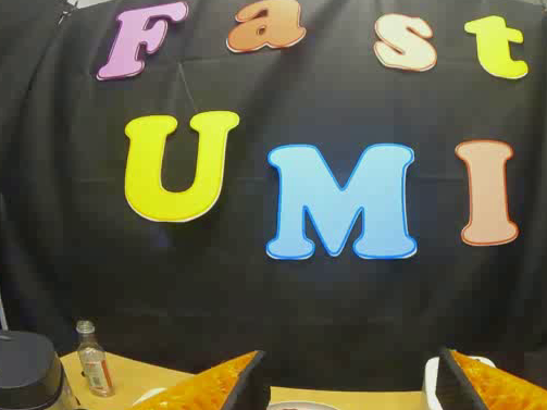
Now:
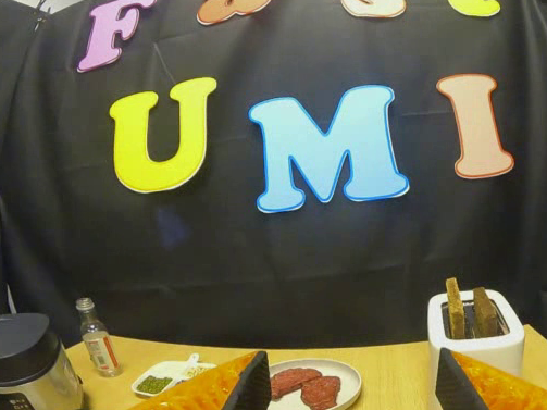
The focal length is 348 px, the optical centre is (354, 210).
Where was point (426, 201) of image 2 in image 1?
[430, 263]
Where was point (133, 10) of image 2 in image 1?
[161, 22]
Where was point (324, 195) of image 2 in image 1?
[333, 248]
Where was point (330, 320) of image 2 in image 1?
[323, 364]
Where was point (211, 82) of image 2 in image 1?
[234, 117]
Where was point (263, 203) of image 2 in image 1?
[273, 249]
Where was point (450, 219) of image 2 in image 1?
[451, 281]
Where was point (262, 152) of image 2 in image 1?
[277, 198]
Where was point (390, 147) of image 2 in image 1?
[403, 209]
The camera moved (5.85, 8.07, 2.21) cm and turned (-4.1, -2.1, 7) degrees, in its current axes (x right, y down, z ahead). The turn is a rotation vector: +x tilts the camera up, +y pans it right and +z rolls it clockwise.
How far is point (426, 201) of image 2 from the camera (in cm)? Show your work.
Match in image 1: (430, 263)
Lens distortion: too large to triangulate
Estimated depth: about 79.0 cm
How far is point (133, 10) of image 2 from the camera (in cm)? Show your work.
Match in image 1: (161, 22)
Lens distortion: too large to triangulate
Estimated depth: about 74.0 cm
